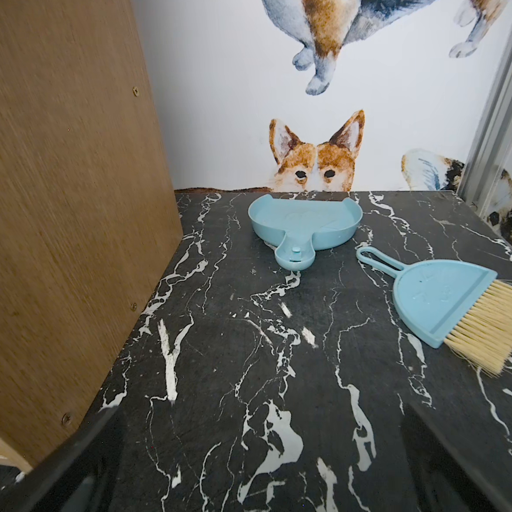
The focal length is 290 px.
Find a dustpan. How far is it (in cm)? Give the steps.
Pixel: (303, 225)
Opposite edges: (254, 231), (352, 236)
Span in the image = √((352 - 254)² + (236 - 231)²) = 98 px
Physical span ≈ 11.9 cm
Depth = focal length × physical span / span in the image = 290 × 11.9 / 98 = 35.2 cm
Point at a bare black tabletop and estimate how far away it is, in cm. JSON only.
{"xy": [266, 351], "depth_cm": 24.7}
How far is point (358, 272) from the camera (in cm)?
32.1
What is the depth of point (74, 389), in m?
0.202
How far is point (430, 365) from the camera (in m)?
0.232
